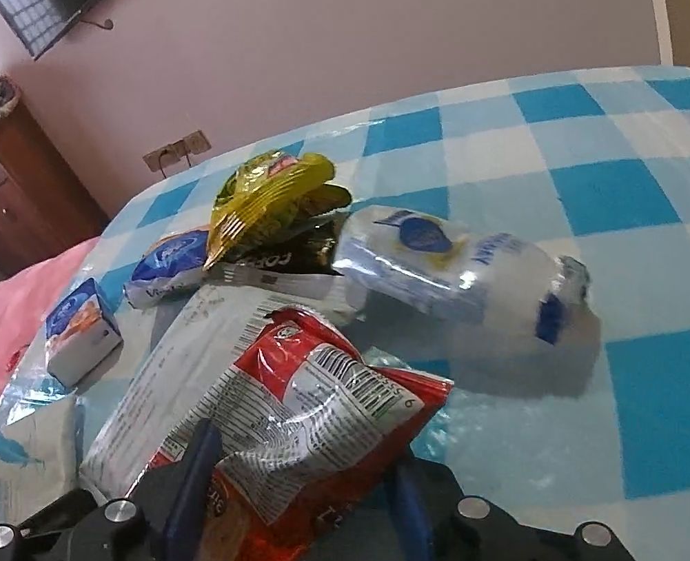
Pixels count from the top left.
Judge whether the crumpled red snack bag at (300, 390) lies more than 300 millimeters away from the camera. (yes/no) no
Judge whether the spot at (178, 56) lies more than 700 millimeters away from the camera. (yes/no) yes
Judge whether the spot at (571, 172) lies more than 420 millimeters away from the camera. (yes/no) no
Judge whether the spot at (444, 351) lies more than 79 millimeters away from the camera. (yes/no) yes
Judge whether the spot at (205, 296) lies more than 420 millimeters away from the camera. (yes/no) no
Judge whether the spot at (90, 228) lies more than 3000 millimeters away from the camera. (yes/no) no
